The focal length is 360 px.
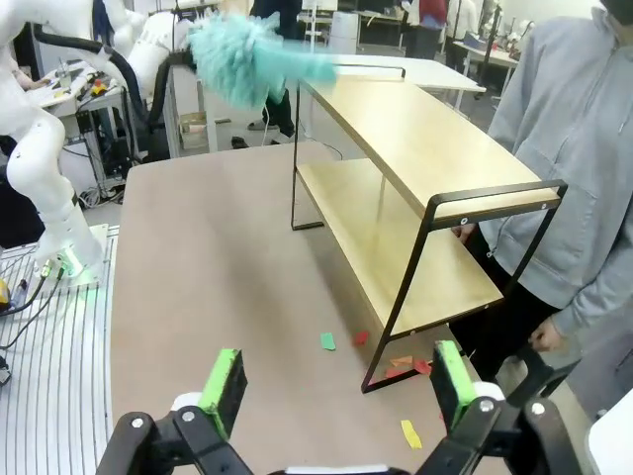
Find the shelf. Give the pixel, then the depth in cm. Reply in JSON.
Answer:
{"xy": [415, 130], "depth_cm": 42.6}

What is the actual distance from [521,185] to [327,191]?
1.176ft

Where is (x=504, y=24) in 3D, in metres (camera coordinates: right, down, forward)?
(2.851, -3.311, 4.078)

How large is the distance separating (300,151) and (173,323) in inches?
25.44

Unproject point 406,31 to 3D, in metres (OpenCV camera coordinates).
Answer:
(1.290, -2.991, 4.257)

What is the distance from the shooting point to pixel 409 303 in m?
0.45

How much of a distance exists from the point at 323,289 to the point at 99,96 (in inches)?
79.75

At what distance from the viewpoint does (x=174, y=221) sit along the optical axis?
78.8cm

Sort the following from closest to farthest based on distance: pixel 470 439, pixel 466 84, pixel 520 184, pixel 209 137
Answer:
pixel 470 439, pixel 520 184, pixel 466 84, pixel 209 137

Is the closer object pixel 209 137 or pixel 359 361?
pixel 359 361

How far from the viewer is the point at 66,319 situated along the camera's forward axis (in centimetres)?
71.3

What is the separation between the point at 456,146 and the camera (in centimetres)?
40.5

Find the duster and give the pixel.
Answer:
[248, 50]

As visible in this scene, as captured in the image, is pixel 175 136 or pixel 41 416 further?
pixel 175 136

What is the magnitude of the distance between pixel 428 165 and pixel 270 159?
27.86 inches

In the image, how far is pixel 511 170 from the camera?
376 mm

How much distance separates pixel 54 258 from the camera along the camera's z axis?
753 millimetres

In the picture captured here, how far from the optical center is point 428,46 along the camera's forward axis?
12.686 feet

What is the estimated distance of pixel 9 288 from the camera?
2.431 ft
